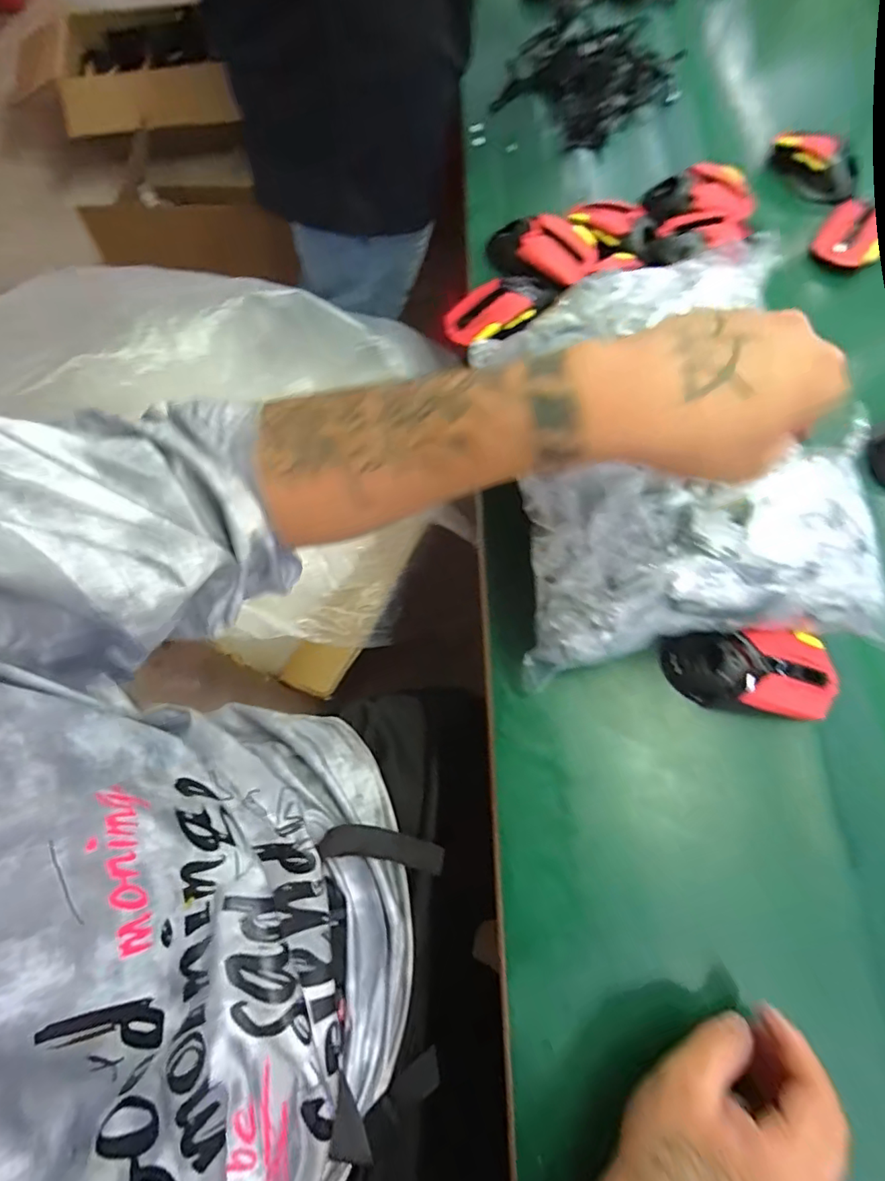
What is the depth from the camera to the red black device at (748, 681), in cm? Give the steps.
Edge pixels: (659, 660), (838, 680)
Real span across the view ≈ 13.9 cm
Span in the image = sqrt((838 - 659)^2 + (680 - 660)^2) = 180 px
Focal length ≈ 530 px
Distance = focal length * real span / span in the image = 530 * 13.9 / 180 = 40.9 cm
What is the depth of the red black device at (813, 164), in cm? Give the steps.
Edge pixels: (771, 168), (858, 168)
Real span across the view ≈ 9.7 cm
Span in the image = 858 - 771 = 87 px
Distance = focal length * real span / span in the image = 530 * 9.7 / 87 = 59.1 cm
